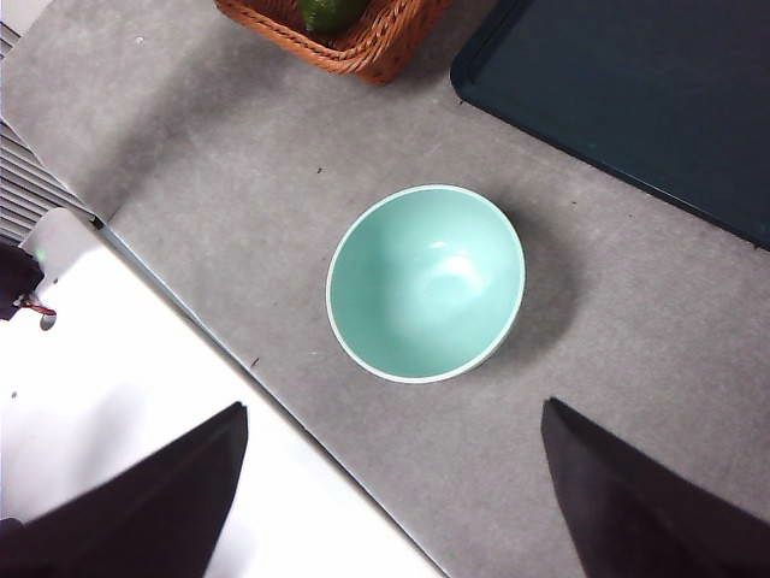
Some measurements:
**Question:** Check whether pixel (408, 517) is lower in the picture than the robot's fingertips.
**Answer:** Yes.

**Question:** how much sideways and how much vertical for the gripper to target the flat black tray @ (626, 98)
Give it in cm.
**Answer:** Slide 15.2 centimeters to the right and 5.8 centimeters up.

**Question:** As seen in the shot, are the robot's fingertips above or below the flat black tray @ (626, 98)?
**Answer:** In the shot, the robot's fingertips are below the flat black tray @ (626, 98).

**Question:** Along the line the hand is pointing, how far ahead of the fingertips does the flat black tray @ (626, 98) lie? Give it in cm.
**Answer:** 27.4 centimeters along the approach axis.

